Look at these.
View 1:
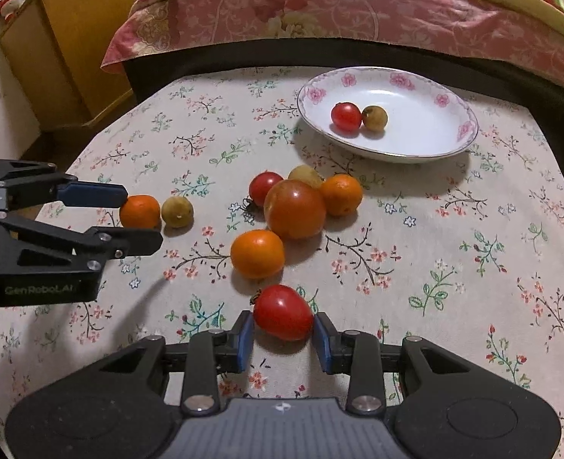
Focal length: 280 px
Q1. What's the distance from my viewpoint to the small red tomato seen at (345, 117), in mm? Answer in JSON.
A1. {"value_mm": 241}

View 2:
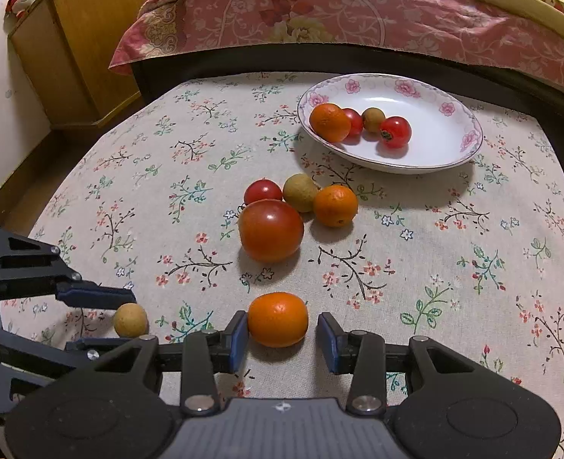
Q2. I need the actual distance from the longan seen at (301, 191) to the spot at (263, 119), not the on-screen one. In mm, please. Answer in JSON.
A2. {"value_mm": 149}

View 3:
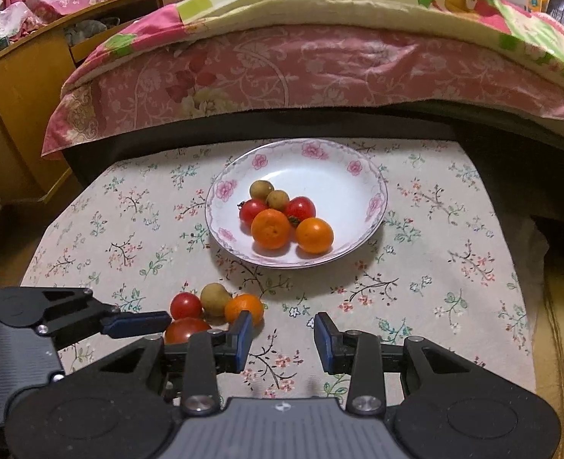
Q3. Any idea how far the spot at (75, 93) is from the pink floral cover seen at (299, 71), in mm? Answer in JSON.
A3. {"value_mm": 393}

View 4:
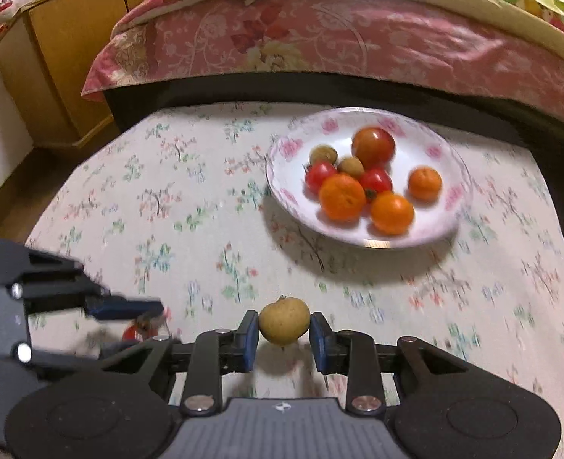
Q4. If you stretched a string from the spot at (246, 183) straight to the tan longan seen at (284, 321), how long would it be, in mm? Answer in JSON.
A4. {"value_mm": 172}

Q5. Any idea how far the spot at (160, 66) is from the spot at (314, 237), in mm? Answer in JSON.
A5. {"value_mm": 366}

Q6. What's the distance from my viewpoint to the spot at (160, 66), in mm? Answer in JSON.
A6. {"value_mm": 363}

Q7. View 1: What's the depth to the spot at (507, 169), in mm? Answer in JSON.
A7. {"value_mm": 213}

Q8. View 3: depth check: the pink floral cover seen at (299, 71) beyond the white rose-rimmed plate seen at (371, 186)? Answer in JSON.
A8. {"value": true}

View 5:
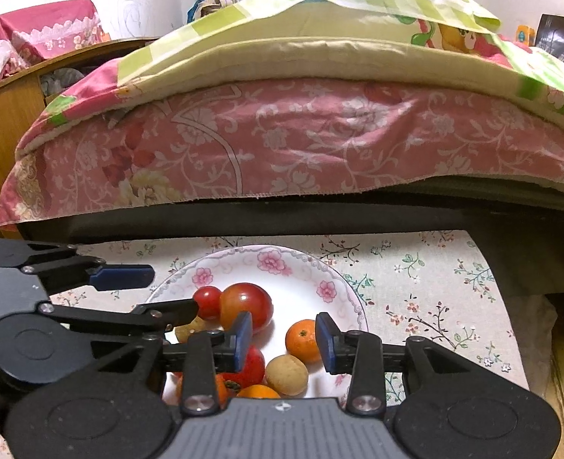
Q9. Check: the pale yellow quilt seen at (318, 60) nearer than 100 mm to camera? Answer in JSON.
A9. {"value": false}

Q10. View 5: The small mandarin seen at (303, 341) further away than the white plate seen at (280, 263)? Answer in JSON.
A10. {"value": false}

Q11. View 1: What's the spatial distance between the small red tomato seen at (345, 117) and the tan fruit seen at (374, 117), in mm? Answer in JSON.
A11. {"value_mm": 26}

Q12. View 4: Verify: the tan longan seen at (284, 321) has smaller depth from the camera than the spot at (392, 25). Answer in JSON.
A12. {"value": true}

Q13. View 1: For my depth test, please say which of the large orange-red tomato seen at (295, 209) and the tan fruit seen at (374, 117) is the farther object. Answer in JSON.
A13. {"value": "tan fruit"}

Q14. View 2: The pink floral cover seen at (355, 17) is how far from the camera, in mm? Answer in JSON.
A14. {"value_mm": 283}

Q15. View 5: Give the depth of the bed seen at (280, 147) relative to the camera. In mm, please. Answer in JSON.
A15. {"value_mm": 252}

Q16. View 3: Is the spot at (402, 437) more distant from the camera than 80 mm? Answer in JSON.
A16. {"value": false}

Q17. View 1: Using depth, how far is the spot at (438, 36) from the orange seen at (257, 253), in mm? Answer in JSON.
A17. {"value_mm": 347}

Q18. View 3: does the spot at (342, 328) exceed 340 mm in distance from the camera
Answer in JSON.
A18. {"value": false}

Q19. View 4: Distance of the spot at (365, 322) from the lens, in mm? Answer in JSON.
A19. {"value_mm": 176}

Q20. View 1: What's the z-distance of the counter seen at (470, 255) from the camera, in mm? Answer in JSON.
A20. {"value_mm": 170}

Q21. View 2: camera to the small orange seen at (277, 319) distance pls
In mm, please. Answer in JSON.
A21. {"value_mm": 131}

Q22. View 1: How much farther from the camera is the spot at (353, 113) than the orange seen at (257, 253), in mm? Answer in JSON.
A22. {"value_mm": 73}

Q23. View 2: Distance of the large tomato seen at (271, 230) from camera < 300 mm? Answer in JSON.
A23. {"value": true}

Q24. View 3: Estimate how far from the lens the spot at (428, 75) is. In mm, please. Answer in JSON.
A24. {"value_mm": 278}

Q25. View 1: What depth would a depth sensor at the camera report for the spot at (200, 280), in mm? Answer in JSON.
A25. {"value_mm": 187}

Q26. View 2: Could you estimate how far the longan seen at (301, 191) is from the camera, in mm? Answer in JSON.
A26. {"value_mm": 198}

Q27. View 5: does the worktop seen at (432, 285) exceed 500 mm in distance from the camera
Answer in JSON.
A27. {"value": false}

